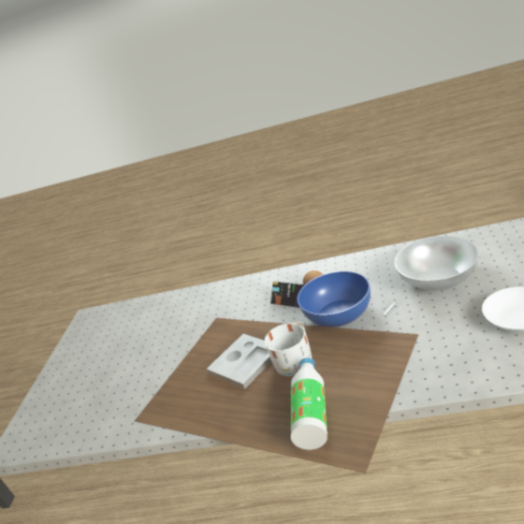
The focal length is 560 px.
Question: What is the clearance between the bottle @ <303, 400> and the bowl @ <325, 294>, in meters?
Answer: 0.106

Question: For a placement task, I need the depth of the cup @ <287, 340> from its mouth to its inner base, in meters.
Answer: 0.064

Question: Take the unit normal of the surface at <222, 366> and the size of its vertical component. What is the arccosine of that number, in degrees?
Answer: 1

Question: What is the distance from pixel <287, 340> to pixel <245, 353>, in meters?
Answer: 0.099

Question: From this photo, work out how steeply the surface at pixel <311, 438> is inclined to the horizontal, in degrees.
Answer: 90

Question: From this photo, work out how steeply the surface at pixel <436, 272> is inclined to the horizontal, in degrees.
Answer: 0

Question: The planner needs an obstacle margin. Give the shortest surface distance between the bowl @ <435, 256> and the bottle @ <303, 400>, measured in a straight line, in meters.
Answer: 0.282

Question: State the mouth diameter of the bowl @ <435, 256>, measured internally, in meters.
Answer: 0.171

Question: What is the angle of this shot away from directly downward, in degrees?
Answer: 61

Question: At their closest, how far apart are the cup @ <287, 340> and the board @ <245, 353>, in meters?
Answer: 0.009

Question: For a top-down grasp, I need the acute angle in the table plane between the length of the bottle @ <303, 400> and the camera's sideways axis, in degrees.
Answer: 87

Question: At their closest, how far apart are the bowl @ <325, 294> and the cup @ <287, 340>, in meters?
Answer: 0.045

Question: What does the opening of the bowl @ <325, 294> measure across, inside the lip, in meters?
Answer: 0.155

